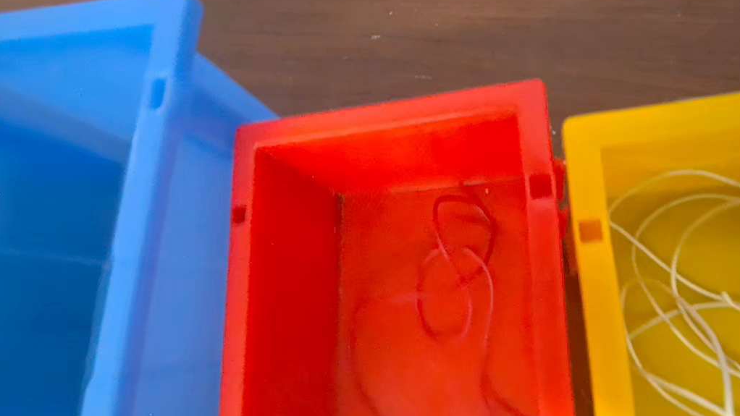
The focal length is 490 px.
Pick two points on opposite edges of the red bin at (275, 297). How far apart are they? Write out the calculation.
Physical size: about 12.0 cm
Edges: (222, 388), (568, 354)
Size in pixels = sqrt((568 - 222)^2 + (388 - 354)^2) = 348 px
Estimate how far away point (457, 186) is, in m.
0.25
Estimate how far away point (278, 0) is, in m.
0.31
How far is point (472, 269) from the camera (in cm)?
23.6
